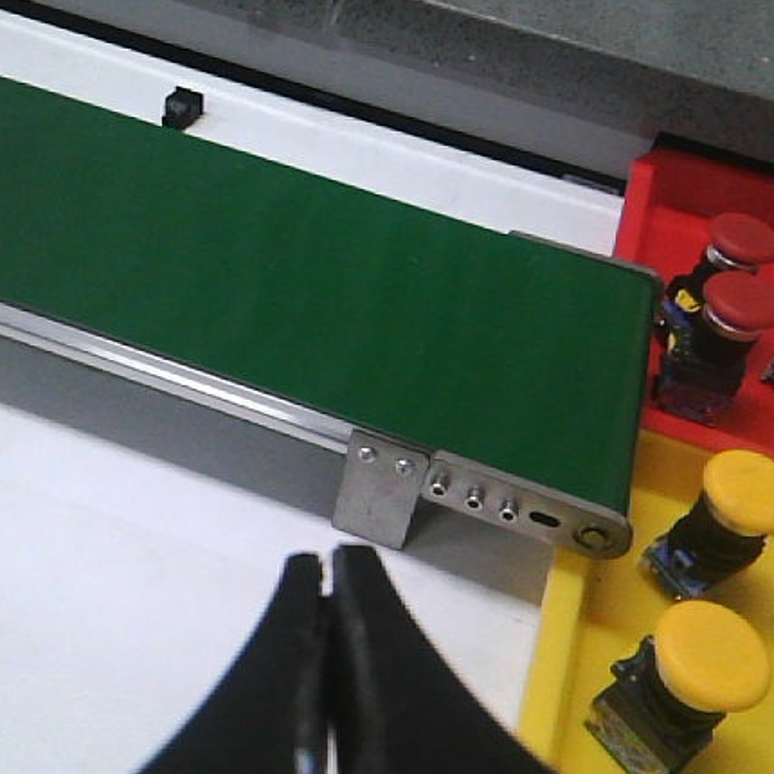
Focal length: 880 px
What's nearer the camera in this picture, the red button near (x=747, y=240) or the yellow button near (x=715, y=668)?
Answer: The yellow button is nearer.
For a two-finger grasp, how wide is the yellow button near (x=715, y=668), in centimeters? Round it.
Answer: It measures about 4 cm.
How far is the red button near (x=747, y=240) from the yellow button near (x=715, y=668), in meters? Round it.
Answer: Around 0.24 m.
